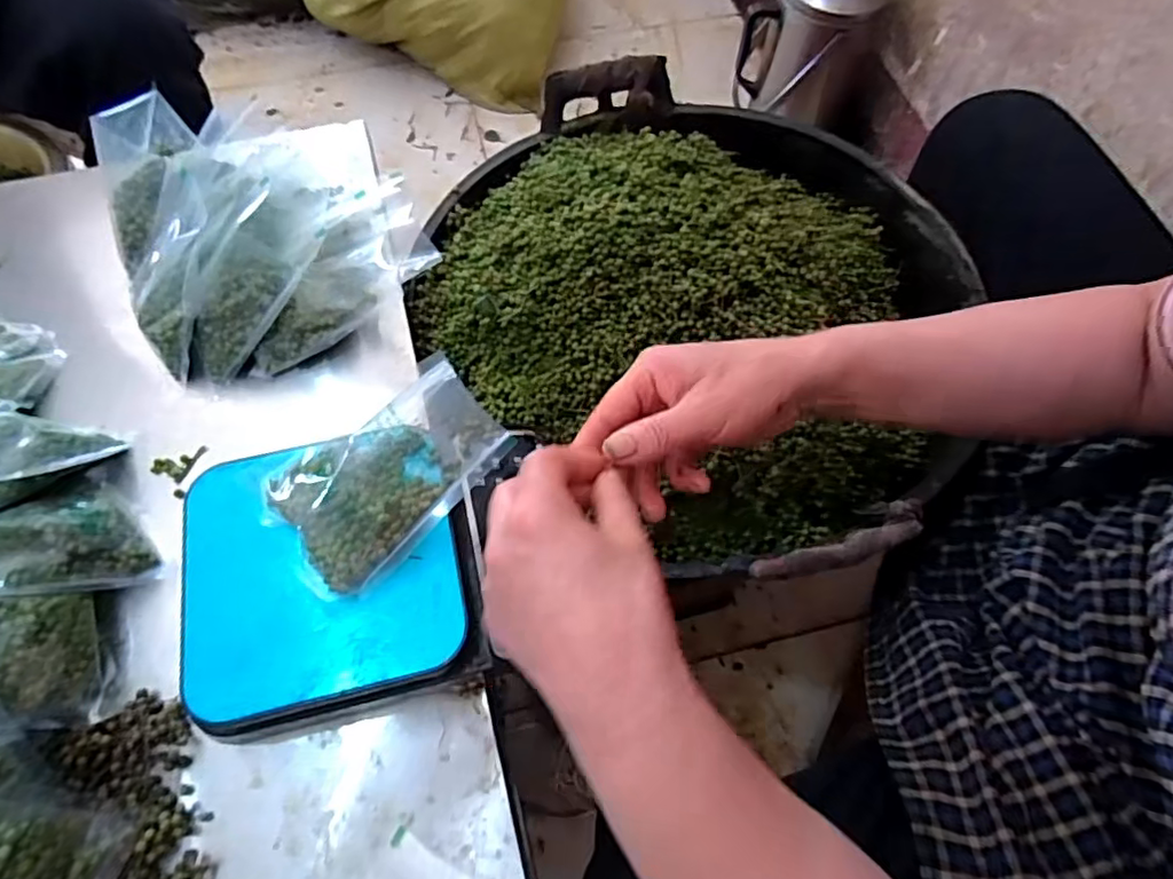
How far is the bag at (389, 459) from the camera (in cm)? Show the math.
Edge pixels: (306, 564), (497, 422)
Real size ≈ 13.5 cm
Size in the image = √((497 − 306)² + (564 − 422)²) = 238 px
Focal length ≈ 650 px
Depth = focal length × real size ÷ size in the image = 650 × 13.5 ÷ 238 = 36.9 cm
